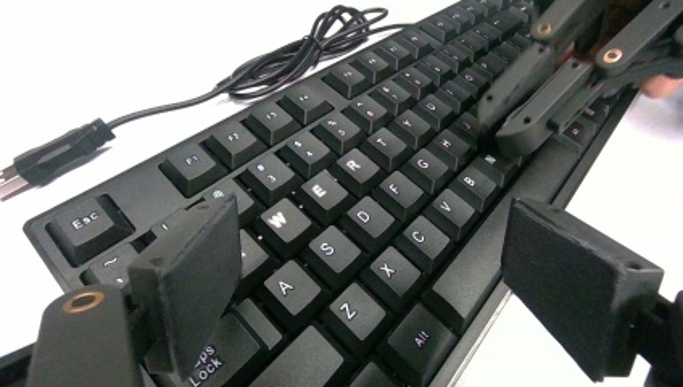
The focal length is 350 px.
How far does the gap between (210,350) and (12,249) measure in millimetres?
87

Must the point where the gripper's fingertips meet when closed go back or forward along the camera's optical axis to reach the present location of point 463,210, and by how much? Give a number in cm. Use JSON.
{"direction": "forward", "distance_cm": 2.4}

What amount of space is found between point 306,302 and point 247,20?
0.645ft

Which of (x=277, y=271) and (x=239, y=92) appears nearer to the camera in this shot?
(x=277, y=271)

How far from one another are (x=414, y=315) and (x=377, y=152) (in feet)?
0.221

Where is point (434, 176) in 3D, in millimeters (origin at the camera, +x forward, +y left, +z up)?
(143, -38, 7)

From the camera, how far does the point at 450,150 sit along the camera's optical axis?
0.154 metres

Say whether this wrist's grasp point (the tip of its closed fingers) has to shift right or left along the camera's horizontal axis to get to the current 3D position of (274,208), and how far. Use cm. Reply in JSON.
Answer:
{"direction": "left", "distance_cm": 3.3}

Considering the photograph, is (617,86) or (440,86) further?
(440,86)

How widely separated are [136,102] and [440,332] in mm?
170

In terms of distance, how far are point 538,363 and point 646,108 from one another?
201 millimetres

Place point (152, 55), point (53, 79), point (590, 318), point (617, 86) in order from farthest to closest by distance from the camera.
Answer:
point (152, 55)
point (53, 79)
point (617, 86)
point (590, 318)

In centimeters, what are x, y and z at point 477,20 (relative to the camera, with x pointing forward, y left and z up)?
(23.2, -9.1, 11.6)

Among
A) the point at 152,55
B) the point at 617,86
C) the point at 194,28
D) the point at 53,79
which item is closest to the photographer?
the point at 617,86

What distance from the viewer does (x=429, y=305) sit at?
0.117 metres

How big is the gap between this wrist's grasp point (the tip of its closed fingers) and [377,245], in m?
0.016

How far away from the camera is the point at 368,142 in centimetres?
14.9

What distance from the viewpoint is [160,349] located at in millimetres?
61

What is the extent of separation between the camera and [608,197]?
17.7cm

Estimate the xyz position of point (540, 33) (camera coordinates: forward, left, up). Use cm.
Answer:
(15.5, -8.9, 7.2)

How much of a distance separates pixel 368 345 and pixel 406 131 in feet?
0.303

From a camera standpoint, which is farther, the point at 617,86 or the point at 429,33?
the point at 429,33

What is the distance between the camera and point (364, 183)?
0.136 meters

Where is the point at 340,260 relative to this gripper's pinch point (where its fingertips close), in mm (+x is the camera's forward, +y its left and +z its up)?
(3, 10, -15)

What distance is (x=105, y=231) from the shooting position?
0.108 m

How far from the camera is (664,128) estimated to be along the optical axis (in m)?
0.216

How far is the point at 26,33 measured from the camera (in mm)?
187
